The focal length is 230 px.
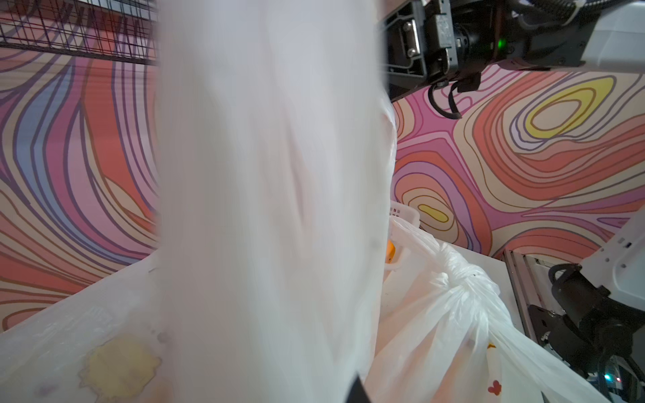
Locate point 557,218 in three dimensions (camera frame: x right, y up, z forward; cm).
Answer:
(59.0, -4.9, 56.8)

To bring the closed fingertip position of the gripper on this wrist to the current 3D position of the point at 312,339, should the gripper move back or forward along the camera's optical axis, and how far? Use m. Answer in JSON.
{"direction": "back", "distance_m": 0.019}

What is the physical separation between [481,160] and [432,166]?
0.12 metres

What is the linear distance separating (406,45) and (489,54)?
12.1cm

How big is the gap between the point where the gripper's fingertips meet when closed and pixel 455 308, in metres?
0.17

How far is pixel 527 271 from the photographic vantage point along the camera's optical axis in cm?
56.8

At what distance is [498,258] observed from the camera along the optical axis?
0.67 meters

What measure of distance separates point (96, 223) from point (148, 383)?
290 mm

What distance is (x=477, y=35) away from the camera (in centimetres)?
23.3

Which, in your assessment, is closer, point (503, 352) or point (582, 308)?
point (503, 352)

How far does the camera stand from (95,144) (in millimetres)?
394

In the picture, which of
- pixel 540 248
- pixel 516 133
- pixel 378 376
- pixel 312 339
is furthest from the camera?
pixel 540 248

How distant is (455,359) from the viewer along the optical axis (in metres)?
0.20

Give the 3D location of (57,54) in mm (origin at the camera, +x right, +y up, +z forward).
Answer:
(-396, 199, 334)

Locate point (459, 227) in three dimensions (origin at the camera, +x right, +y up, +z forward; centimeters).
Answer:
(41.5, -8.5, 68.7)

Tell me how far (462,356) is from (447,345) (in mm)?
13

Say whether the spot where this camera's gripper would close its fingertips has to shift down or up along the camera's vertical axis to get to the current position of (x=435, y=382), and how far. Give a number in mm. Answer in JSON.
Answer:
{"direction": "down", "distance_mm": 101}

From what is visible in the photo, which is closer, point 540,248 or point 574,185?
point 574,185

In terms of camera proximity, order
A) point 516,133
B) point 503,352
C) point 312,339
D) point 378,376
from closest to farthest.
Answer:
point 312,339 → point 503,352 → point 378,376 → point 516,133

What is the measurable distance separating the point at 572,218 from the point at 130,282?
990mm

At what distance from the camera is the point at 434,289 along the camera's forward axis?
23.5cm

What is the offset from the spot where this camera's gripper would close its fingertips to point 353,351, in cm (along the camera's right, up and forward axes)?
(1.7, -3.3, 3.5)

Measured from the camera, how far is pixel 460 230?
2.261 ft

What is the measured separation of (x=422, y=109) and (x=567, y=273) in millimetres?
456

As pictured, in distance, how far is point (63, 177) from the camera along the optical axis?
369 millimetres

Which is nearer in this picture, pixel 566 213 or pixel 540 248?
pixel 566 213

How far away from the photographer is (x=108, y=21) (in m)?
0.37
